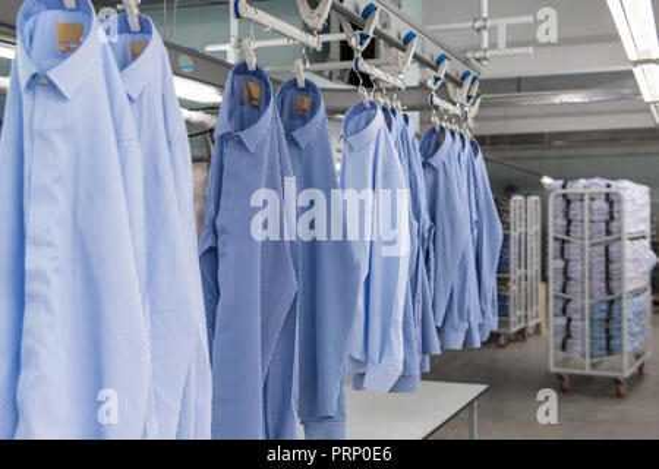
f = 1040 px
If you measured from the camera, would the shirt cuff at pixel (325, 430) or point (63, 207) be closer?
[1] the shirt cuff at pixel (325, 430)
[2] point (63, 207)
2
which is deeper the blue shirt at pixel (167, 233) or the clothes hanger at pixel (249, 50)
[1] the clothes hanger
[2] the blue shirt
1
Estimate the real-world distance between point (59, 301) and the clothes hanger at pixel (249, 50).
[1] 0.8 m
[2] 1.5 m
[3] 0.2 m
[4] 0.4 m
1
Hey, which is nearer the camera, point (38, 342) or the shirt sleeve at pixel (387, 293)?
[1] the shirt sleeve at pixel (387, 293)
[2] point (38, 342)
2
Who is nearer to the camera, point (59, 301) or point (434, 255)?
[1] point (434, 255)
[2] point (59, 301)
2
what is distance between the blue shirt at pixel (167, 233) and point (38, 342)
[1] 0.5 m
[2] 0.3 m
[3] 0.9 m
2
